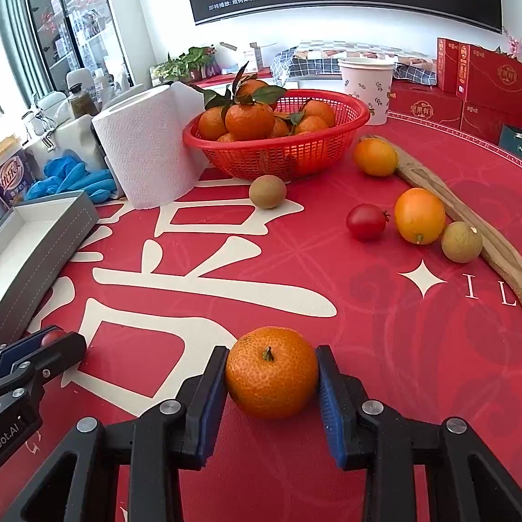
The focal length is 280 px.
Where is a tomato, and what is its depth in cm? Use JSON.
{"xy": [367, 221], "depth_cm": 16.0}
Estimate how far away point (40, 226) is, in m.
0.265
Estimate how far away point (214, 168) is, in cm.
26.5
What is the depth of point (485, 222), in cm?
15.7
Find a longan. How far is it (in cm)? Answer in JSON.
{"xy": [461, 242], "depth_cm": 13.6}
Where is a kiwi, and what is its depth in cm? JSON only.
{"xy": [267, 191], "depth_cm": 19.1}
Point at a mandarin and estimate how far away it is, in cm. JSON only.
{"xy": [272, 371], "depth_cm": 9.3}
